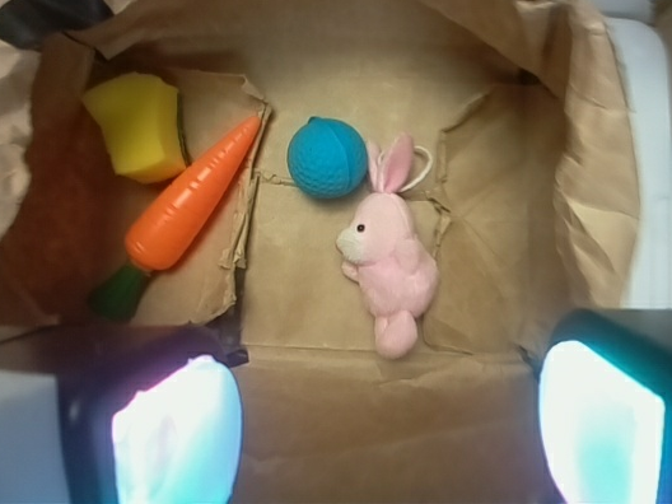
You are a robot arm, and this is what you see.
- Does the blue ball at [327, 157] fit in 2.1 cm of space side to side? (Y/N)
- N
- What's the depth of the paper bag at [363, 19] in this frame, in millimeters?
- 223 mm
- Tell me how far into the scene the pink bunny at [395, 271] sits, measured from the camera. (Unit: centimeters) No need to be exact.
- 20 cm
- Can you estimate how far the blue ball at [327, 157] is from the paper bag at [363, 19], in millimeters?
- 82 mm
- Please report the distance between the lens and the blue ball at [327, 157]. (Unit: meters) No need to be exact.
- 0.20 m
